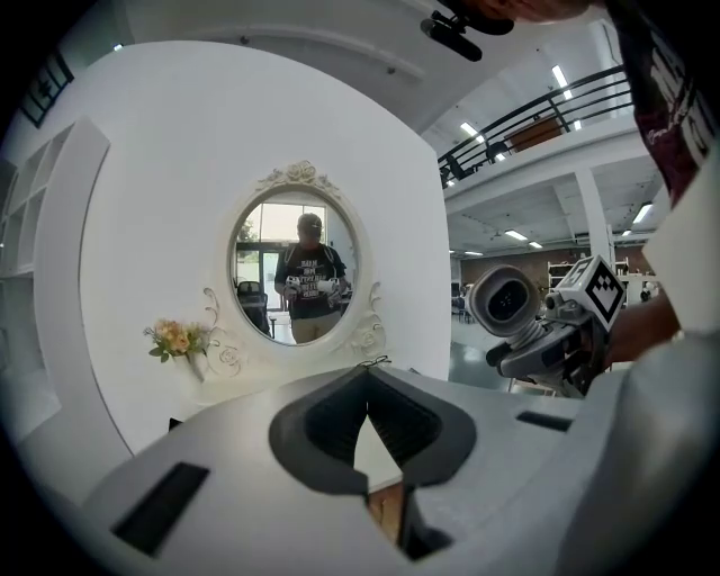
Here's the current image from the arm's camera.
(1) Is the spot at (456, 216) or is the dryer located at (507, 303) the farther one from the camera? Tell me briefly.
Solution: the spot at (456, 216)
(2) Is the spot at (486, 260) or is the spot at (469, 234) the farther one from the camera? Tell me briefly.
Solution: the spot at (486, 260)
(3) Is the spot at (446, 192) or is the spot at (513, 249) the farther one from the camera? Tell me briefly.
Solution: the spot at (513, 249)
(4) Is the spot at (349, 179) or is the spot at (505, 177) the farther one from the camera? Tell me briefly.
Solution: the spot at (505, 177)
(5) distance from the spot at (505, 177) to the dryer located at (507, 303) (cm)? Tell me briefly.
Solution: approx 293 centimeters
(6) I need the actual distance from the spot at (469, 234) to the spot at (456, 216), not the on-screen one. [cm] Tell me briefly.
Solution: roughly 146 centimeters
